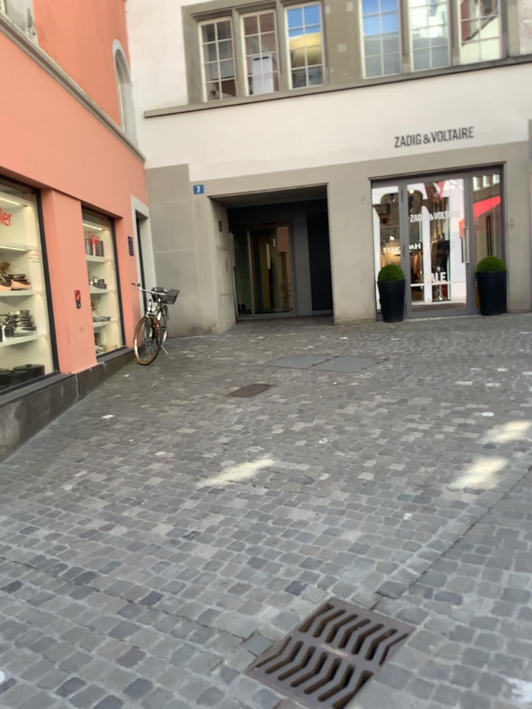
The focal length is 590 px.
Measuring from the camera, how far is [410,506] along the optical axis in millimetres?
3082

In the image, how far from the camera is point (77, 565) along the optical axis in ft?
9.29

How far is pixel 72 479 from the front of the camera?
3.99 meters

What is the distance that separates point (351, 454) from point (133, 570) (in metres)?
1.72

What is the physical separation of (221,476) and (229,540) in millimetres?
868

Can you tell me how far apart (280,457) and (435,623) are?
1.96 meters

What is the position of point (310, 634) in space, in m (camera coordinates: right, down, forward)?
(0.16, 1.05, 2.18)

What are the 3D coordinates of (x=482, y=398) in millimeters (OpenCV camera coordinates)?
(1778, 384, 4859)

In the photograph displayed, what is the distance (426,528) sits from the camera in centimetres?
283

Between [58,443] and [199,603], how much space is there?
9.11 feet

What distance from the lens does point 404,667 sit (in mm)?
1947

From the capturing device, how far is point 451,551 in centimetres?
262

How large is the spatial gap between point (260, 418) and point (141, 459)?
1.12 meters

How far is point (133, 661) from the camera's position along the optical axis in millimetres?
2086

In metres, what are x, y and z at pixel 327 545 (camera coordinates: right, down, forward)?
(0.28, 0.92, 2.79)

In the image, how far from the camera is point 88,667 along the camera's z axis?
2080mm

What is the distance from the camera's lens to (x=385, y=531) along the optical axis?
2.85 metres
